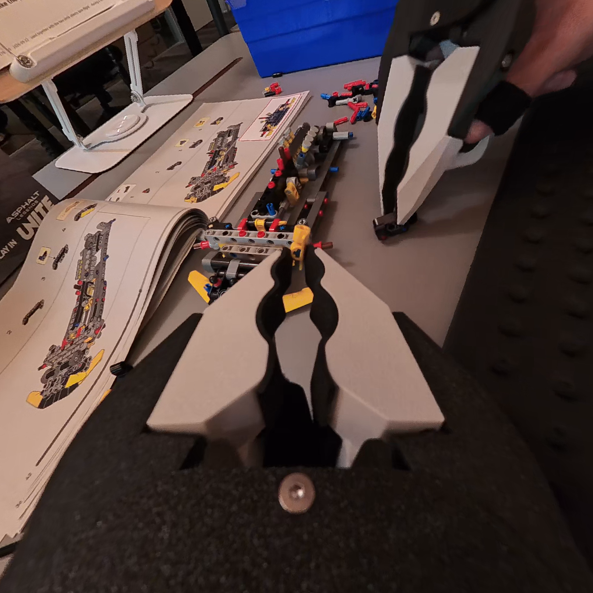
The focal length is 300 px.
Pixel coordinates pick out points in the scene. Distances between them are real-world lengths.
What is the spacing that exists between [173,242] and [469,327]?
0.224 metres

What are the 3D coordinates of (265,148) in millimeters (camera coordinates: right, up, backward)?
(-35, 176, -345)

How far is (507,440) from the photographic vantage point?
2.42 inches

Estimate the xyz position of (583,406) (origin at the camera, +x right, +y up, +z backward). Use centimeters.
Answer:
(12.0, -4.5, -12.3)

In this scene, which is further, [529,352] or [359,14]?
[359,14]

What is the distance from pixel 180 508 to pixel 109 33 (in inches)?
21.34

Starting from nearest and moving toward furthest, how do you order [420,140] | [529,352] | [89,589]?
[89,589] < [529,352] < [420,140]

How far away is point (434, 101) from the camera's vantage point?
166mm

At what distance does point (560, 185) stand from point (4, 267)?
51.6 cm

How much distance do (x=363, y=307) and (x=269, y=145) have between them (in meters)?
0.315

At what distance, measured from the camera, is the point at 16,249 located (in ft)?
1.121

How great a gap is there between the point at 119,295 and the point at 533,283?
287mm

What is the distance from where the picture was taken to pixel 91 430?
64mm

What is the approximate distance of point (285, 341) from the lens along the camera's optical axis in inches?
7.95

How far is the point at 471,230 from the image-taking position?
0.209 m

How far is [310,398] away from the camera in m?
0.176

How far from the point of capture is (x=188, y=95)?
519 mm

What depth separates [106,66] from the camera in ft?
6.525

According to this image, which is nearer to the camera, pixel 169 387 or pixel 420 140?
pixel 169 387

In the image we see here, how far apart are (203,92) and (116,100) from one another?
2.433m

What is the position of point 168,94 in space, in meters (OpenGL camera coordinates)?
(-0.247, 0.393, -0.565)

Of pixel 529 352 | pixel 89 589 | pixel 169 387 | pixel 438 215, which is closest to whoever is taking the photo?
pixel 89 589

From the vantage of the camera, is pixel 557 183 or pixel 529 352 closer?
pixel 529 352
